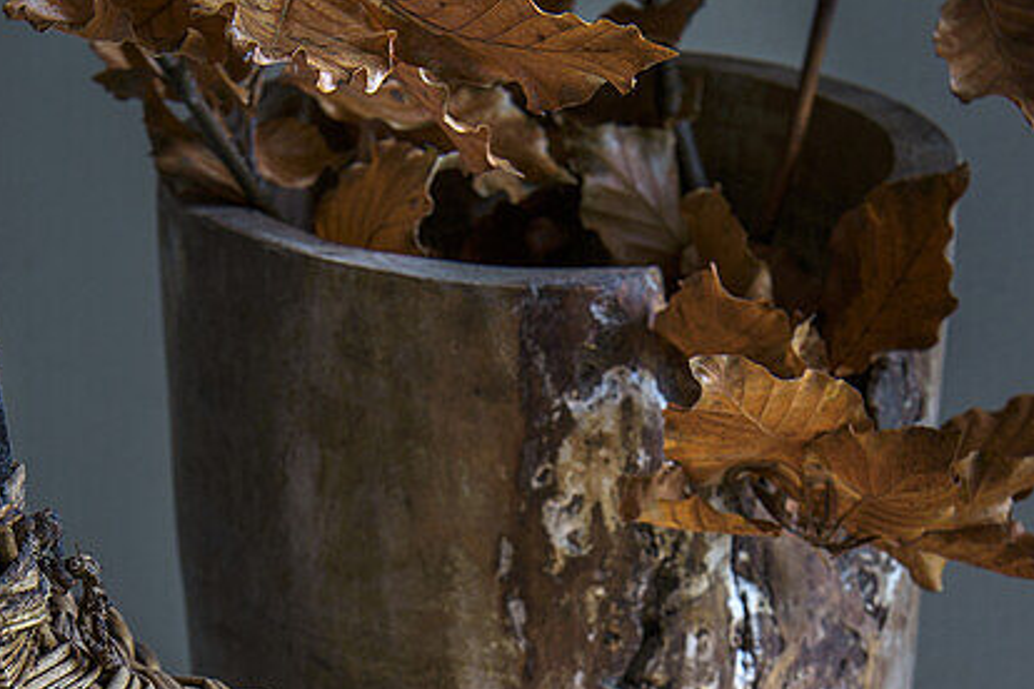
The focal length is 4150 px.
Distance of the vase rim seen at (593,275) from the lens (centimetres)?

Roughly 101.7 cm from the viewpoint.

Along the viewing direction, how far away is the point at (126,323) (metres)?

Roughly 1.359 m from the viewpoint.

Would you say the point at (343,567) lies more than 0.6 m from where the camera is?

yes

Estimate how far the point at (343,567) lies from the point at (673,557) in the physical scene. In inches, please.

Somewhere around 3.3 in.

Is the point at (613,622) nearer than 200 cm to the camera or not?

yes

